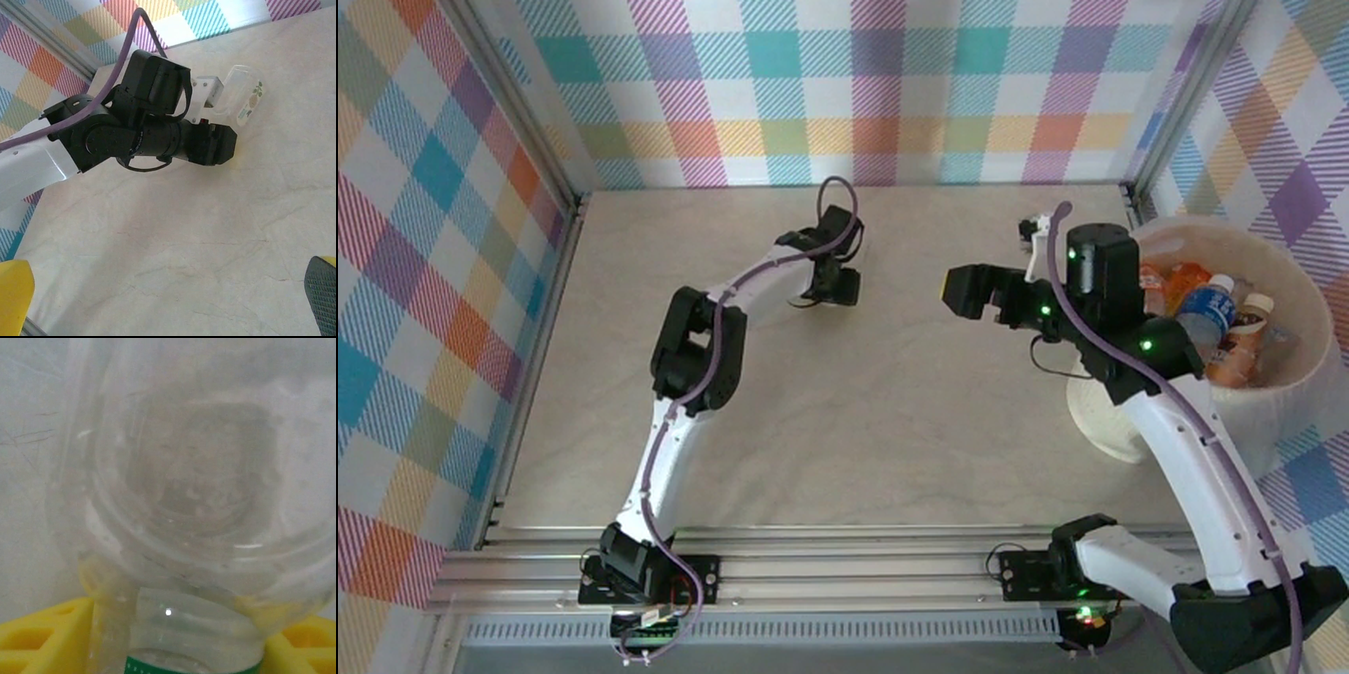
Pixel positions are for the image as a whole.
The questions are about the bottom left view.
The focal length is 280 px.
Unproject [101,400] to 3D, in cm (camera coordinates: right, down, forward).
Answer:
(-2.3, -3.6, 9.3)

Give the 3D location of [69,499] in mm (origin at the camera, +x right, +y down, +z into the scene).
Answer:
(-33, -2, 92)

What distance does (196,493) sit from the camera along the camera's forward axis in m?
0.093

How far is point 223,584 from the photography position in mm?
94

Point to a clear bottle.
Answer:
(208,499)

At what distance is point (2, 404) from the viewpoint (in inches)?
3.60

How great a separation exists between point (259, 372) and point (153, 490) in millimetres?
55

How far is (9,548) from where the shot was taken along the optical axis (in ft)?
0.302

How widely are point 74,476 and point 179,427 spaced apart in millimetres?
39

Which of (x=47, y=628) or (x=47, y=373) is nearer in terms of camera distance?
(x=47, y=628)

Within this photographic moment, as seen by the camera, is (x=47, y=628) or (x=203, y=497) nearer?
(x=47, y=628)

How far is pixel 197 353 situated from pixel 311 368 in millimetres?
40

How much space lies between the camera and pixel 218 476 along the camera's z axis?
0.094 m

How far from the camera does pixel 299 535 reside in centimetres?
9.4

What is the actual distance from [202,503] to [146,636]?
1.99 inches

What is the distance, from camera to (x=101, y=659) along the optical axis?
84 mm

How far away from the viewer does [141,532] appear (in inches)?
3.63
